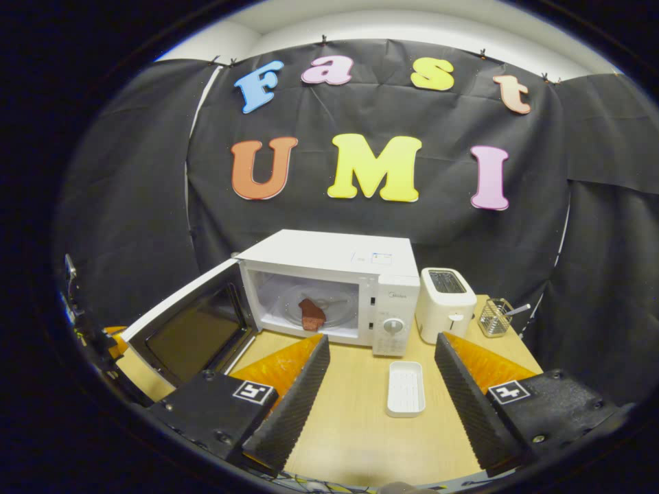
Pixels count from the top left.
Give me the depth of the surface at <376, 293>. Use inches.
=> 16.9 inches
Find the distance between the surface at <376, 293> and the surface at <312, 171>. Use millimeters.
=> 644 millimeters
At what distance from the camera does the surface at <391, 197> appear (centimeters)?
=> 81.1 centimeters
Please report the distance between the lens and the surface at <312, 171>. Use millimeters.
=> 848 millimeters
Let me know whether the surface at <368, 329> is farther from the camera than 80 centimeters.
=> no
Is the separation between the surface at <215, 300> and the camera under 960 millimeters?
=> yes
